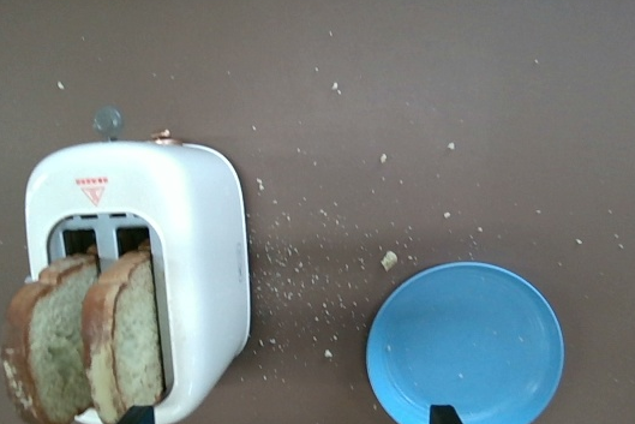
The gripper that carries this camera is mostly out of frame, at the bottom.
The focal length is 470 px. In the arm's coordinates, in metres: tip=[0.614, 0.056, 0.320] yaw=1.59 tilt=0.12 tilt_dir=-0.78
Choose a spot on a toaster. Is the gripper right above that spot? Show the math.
Toaster: pixel (112, 195)
Where the gripper would land: (341, 245)
Offset right in the image: about -0.153 m
Offset up in the image: about 0.067 m
Image right, in the arm's axes = (cos(yaw), sin(yaw)) = (cos(1.59), sin(1.59)) = (-0.019, 1.000)
Image up, in the arm's axes = (-sin(yaw), cos(yaw)) = (-1.000, -0.019)
Move = offset right * image right + offset up * image up = -0.153 * (-0.019, 1.000) + 0.067 * (-1.000, -0.019) = (-0.064, -0.154) m
New position = tip + move = (0.614, 0.056) + (-0.064, -0.154) = (0.550, -0.098) m
Distance to move = sqrt((-0.064)^2 + (-0.154)^2) = 0.167 m
Lined up (within 0.02 m)? 0.167 >= 0.02, so no
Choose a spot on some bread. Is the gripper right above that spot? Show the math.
Bread: pixel (40, 351)
Where the gripper would land: (341, 245)
Offset right in the image: about -0.177 m
Offset up in the image: about -0.025 m
Image right, in the arm's axes = (cos(yaw), sin(yaw)) = (cos(1.59), sin(1.59)) = (-0.019, 1.000)
Image up, in the arm's axes = (-sin(yaw), cos(yaw)) = (-1.000, -0.019)
Move = offset right * image right + offset up * image up = -0.177 * (-0.019, 1.000) + (-0.025) * (-1.000, -0.019) = (0.028, -0.177) m
New position = tip + move = (0.614, 0.056) + (0.028, -0.177) = (0.642, -0.121) m
Distance to move = sqrt(0.028^2 + (-0.177)^2) = 0.179 m
Lined up (within 0.02 m)? 0.179 >= 0.02, so no
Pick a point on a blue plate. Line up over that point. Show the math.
Blue plate: pixel (465, 336)
Where the gripper would land: (341, 245)
Offset right in the image: about 0.129 m
Offset up in the image: about -0.097 m
Image right, in the arm's axes = (cos(yaw), sin(yaw)) = (cos(1.59), sin(1.59)) = (-0.019, 1.000)
Image up, in the arm's axes = (-sin(yaw), cos(yaw)) = (-1.000, -0.019)
Move = offset right * image right + offset up * image up = 0.129 * (-0.019, 1.000) + (-0.097) * (-1.000, -0.019) = (0.095, 0.131) m
New position = tip + move = (0.614, 0.056) + (0.095, 0.131) = (0.709, 0.187) m
Distance to move = sqrt(0.095^2 + 0.131^2) = 0.162 m
Lined up before moving (within 0.02 m)? 0.162 >= 0.02, so no
